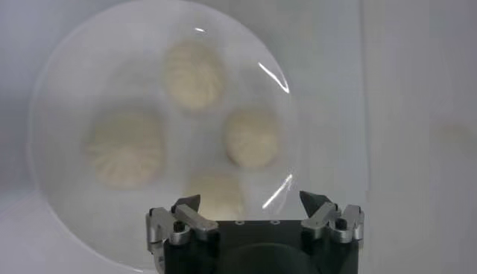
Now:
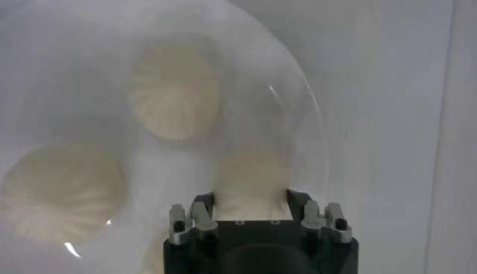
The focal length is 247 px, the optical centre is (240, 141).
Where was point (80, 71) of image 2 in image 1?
[126, 63]
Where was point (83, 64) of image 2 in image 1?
[128, 59]
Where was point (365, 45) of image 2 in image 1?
[309, 44]
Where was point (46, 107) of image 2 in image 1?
[104, 90]
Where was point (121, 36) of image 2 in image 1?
[153, 39]
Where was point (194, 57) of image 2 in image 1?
[202, 53]
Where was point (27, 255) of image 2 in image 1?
[99, 202]
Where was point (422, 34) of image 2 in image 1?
[343, 37]
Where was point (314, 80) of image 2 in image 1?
[280, 68]
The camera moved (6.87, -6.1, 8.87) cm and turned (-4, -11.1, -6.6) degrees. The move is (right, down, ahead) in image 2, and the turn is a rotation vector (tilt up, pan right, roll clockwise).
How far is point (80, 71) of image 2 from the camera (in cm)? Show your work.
Same point in image 1: (126, 63)
Lens distortion: small
With the camera's turn undone = (126, 63) rotated by (4, 11.1, 6.6) degrees = (188, 40)
Shift in x = 188 - 80 = 108 px
Pixels from centre = 188 - 240 = -52 px
Depth = (focal length * move right - pixels from centre * move ahead) / shift = (247 * 6.87 - (-52) * 8.87) / 108 = (1696.89 - (-461.24)) / 108 = 2158.13 / 108 = 20.0 cm
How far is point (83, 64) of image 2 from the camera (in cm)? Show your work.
Same point in image 1: (128, 59)
Lens distortion: small
With the camera's turn undone = (128, 59) rotated by (4, 11.1, 6.6) degrees = (190, 36)
Shift in x = 190 - 83 = 107 px
Pixels from centre = 190 - 240 = -50 px
Depth = (focal length * move right - pixels from centre * move ahead) / shift = (247 * 6.87 - (-50) * 8.87) / 107 = (1696.89 - (-443.5)) / 107 = 2140.39 / 107 = 20.0 cm
